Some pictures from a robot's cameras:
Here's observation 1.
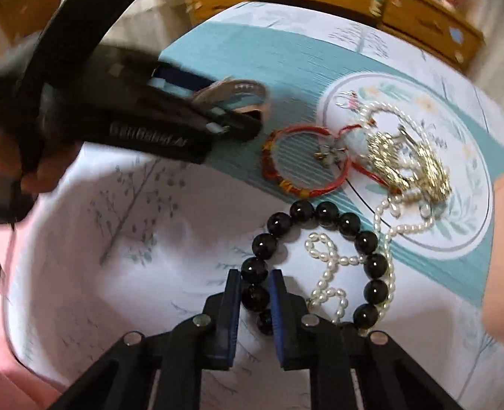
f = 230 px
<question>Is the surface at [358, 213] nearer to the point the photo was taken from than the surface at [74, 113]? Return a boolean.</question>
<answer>False</answer>
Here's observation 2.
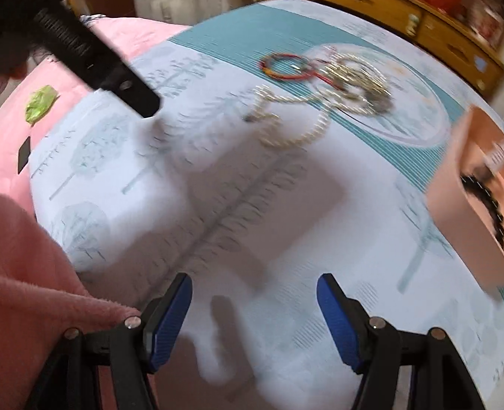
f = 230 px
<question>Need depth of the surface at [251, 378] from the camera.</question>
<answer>About 117 mm.</answer>
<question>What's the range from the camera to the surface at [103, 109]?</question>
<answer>About 235 mm.</answer>
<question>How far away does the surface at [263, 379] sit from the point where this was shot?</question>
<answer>About 116 mm.</answer>
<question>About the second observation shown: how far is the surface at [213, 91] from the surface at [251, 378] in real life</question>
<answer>About 262 mm.</answer>
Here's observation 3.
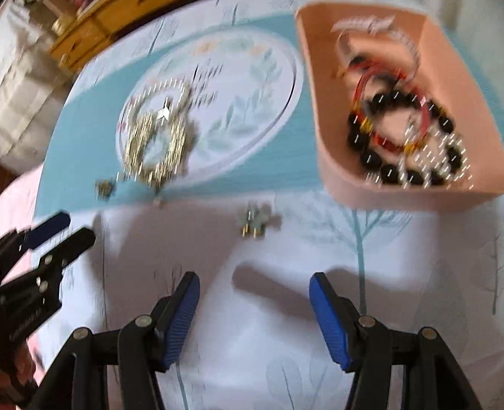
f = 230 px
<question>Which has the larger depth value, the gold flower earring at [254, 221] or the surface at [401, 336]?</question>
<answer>The gold flower earring at [254, 221].</answer>
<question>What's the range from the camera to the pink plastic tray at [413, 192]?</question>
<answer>About 98 mm.</answer>
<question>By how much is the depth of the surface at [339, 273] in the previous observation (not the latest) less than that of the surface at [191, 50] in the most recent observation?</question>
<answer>86 mm.</answer>
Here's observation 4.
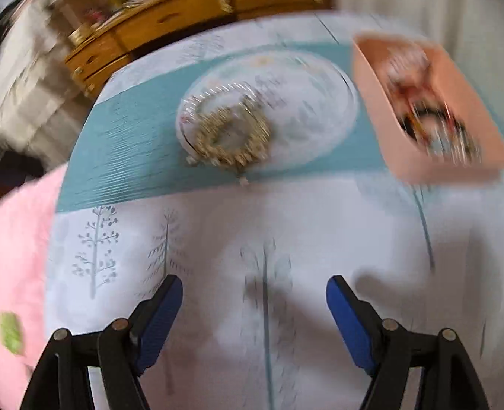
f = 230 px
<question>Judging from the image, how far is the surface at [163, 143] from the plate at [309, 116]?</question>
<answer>About 159 mm.</answer>
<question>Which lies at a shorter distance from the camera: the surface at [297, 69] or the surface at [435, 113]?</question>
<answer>The surface at [435, 113].</answer>
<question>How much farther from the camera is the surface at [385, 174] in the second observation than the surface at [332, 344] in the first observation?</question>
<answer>111 mm.</answer>
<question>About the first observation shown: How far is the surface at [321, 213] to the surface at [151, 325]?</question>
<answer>About 146 mm.</answer>
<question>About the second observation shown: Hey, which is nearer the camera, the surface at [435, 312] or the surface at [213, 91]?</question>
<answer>The surface at [435, 312].</answer>
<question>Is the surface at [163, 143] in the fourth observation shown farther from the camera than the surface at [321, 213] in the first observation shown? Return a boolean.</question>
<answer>True</answer>
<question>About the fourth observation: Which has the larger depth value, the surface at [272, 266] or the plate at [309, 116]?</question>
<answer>The plate at [309, 116].</answer>
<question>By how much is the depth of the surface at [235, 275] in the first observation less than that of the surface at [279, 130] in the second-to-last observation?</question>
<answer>55 mm.</answer>
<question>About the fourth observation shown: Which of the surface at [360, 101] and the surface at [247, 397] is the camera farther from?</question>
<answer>The surface at [360, 101].</answer>
